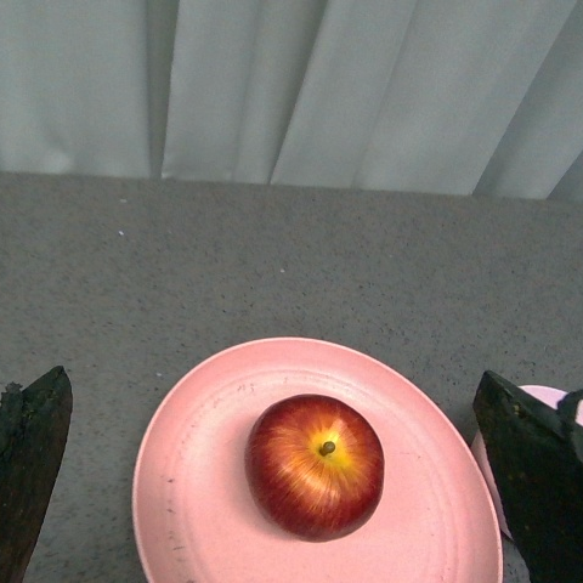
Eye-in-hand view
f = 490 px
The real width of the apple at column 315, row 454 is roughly 7.5 cm.
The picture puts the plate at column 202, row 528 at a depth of 29.0 cm.
